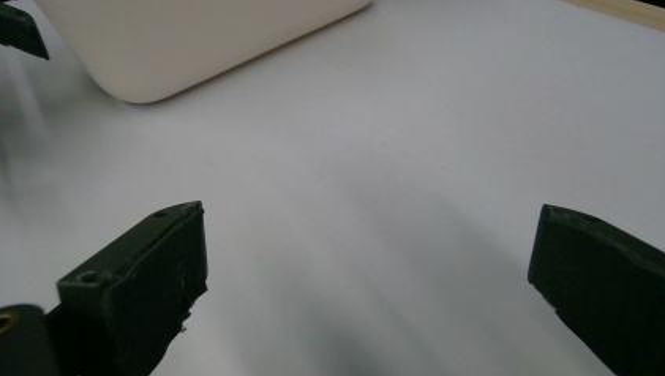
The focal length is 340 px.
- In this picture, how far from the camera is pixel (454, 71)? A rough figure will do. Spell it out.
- Twenty-four centimetres.
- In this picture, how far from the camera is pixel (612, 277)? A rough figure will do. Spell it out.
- Seven centimetres.
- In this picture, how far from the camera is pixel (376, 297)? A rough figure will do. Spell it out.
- Fifteen centimetres.
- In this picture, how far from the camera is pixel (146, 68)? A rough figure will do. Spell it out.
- Twenty-two centimetres.
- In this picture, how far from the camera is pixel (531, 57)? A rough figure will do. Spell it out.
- Twenty-five centimetres.
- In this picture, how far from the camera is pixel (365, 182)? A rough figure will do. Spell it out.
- Nineteen centimetres.
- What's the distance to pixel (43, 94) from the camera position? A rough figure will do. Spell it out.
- Twenty-six centimetres.
